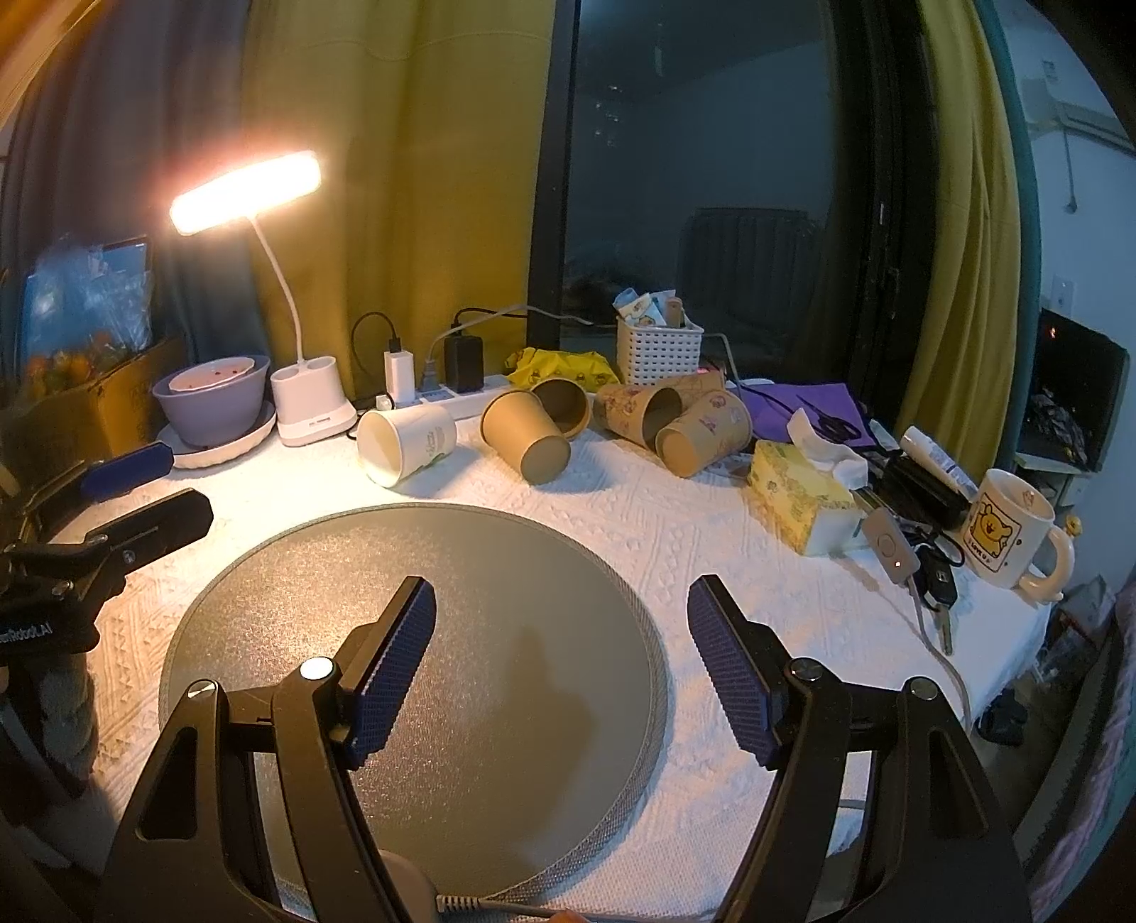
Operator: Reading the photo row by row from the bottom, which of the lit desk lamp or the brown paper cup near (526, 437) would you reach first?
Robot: The brown paper cup
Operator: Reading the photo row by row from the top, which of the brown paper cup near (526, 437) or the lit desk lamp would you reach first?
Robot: The lit desk lamp
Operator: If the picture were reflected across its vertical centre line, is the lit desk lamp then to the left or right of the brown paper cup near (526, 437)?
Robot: Right
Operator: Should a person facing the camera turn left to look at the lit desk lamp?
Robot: No
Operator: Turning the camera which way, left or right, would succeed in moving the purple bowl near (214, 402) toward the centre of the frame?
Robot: Left
